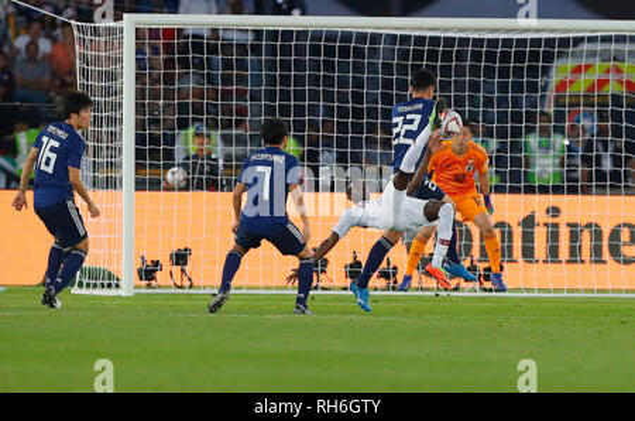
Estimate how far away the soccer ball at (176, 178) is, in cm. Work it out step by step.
Opposite edges: (165, 176), (187, 176)
Real size ≈ 30.7 cm
Size in pixels = 187 - 165 = 22 px
Focal length ≈ 1260 px
Distance = focal length * real size / size in pixels = 1260 * 30.7 / 22 = 1758.3 cm
